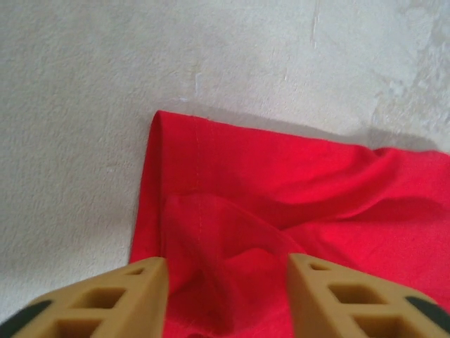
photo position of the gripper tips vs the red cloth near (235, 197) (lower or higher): lower
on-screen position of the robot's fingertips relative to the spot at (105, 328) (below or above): above
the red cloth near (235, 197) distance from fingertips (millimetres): 34
